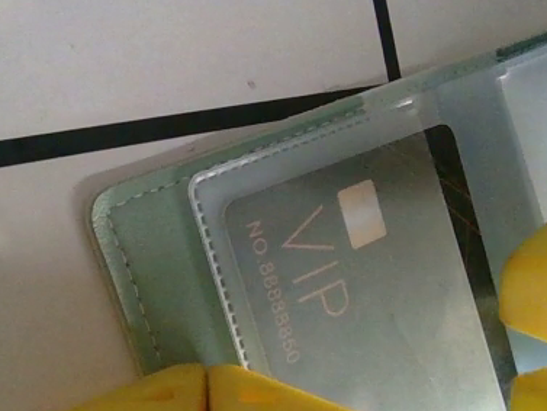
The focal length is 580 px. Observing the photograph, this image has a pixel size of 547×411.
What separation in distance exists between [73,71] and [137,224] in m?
0.026

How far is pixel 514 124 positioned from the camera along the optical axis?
135mm

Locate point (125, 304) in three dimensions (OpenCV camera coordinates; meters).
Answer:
(-0.024, 0.016, 0.090)

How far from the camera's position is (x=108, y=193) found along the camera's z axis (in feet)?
0.293

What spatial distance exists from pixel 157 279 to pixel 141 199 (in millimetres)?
13

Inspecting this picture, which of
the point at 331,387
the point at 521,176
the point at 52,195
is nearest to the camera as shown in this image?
the point at 52,195

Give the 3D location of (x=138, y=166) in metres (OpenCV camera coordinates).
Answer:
(-0.022, -0.006, 0.092)

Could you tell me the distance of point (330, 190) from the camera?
10.6cm

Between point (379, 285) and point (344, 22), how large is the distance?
5.3 centimetres

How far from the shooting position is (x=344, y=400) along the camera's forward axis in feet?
0.352

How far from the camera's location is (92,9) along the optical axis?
3.49 inches

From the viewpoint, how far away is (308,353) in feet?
0.340

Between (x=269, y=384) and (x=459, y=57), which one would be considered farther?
(x=459, y=57)

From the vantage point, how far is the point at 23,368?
8.1 centimetres

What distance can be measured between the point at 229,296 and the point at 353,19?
2.48 inches

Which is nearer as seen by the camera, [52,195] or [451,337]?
[52,195]

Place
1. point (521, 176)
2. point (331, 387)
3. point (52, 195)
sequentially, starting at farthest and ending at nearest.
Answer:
point (521, 176) → point (331, 387) → point (52, 195)

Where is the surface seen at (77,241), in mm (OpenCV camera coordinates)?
(-30, 6, 86)

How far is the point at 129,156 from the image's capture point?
92 mm

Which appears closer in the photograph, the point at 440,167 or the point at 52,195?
the point at 52,195

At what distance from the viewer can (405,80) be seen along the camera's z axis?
12.2 centimetres

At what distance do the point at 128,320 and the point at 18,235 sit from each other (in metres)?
0.022
